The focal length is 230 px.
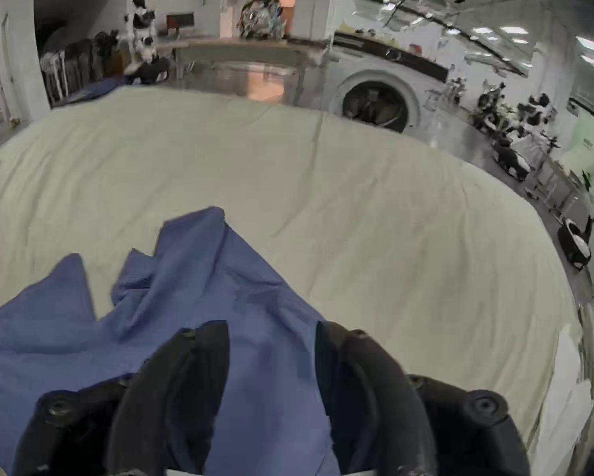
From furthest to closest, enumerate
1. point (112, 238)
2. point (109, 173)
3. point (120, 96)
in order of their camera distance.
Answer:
point (120, 96) > point (109, 173) > point (112, 238)

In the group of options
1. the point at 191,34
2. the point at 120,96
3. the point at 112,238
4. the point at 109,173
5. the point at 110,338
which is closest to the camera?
the point at 110,338

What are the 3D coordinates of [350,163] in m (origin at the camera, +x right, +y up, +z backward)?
(0.101, 0.137, -0.399)

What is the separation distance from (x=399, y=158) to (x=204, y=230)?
43.2 cm

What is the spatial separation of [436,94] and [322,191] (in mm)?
1005

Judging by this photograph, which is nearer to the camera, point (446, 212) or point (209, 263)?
point (209, 263)

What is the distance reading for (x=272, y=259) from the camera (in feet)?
0.801

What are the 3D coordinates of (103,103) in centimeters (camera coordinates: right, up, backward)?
(-65.6, 46.0, -48.6)

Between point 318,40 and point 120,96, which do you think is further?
point 318,40

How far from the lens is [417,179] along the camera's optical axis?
40.9cm

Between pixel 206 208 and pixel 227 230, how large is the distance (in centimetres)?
4.4

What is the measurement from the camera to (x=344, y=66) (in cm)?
85.2

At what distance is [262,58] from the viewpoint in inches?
32.14

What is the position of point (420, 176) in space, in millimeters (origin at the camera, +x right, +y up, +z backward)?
(263, 124, -422)

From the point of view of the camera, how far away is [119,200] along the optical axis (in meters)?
0.256

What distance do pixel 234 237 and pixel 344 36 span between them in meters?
1.082

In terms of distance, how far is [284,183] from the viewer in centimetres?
33.0

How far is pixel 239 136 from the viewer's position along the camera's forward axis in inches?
16.13

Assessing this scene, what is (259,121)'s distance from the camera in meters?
0.474

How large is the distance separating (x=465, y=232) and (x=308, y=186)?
0.289m

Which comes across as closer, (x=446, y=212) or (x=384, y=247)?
(x=384, y=247)

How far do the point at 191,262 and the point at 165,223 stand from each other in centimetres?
7.4

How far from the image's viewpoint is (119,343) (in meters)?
0.151
